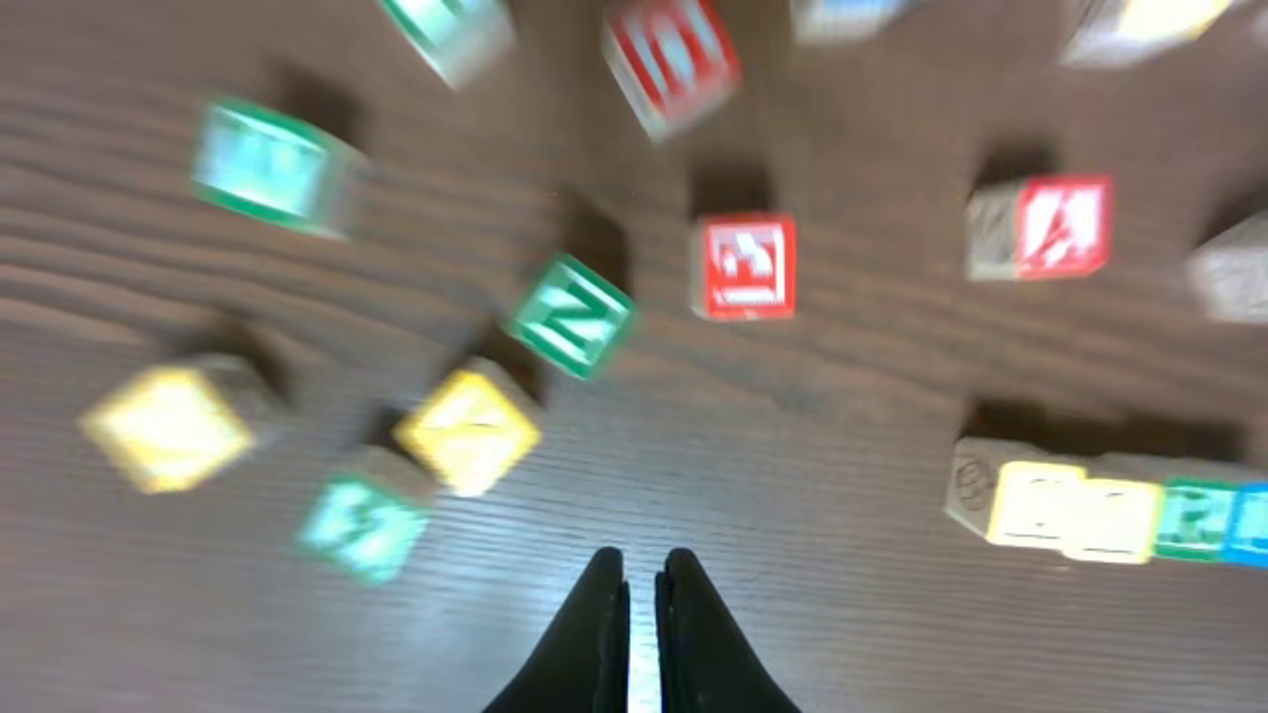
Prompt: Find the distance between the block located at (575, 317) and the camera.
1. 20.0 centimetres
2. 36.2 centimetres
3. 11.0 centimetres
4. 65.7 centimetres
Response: 1. 20.0 centimetres

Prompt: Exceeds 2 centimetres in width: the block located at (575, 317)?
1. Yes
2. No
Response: 1. Yes

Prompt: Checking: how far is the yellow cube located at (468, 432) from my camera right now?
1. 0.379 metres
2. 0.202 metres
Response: 2. 0.202 metres

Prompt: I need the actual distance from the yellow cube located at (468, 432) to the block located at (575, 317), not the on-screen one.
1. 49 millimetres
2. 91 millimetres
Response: 1. 49 millimetres

